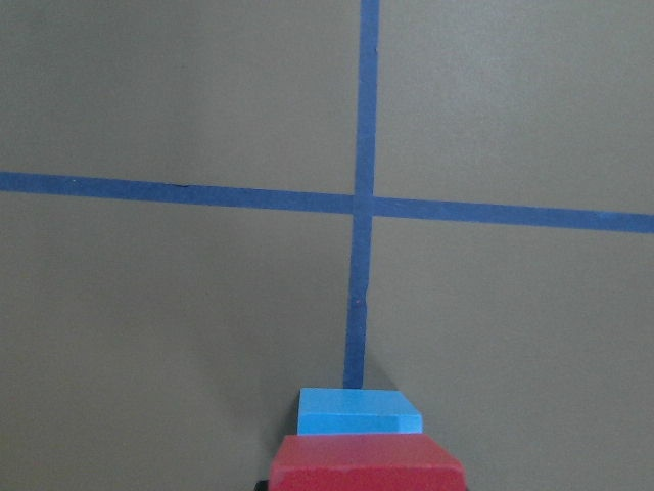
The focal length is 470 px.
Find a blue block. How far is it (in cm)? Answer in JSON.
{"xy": [330, 411], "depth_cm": 18.4}
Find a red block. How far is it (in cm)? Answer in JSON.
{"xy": [393, 460], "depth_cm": 13.5}
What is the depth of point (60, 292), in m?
0.235
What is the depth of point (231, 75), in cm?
24.6
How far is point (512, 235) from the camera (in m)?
0.243
